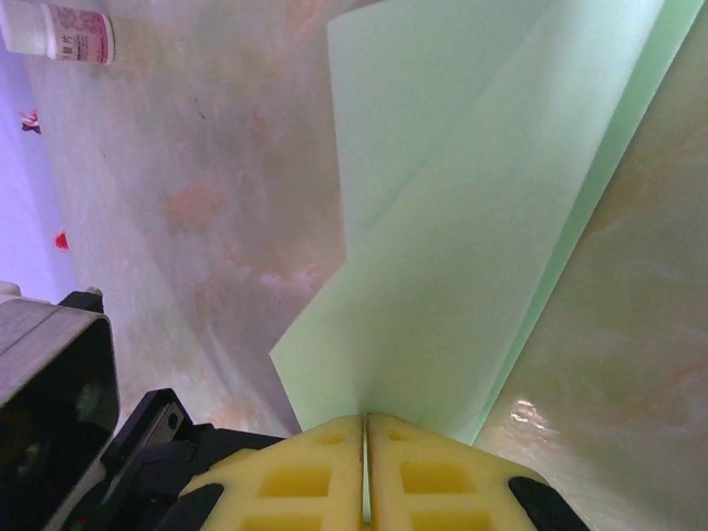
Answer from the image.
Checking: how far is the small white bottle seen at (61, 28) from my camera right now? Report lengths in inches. Approximately 9.4in.
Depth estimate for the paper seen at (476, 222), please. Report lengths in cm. It's about 9.1cm away.
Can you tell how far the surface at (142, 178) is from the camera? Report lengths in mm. It's roughly 268mm from the lens.
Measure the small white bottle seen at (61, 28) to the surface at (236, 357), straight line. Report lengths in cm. 21.0cm
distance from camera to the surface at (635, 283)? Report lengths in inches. 2.9in from the camera.
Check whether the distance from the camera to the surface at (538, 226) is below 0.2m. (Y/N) Y
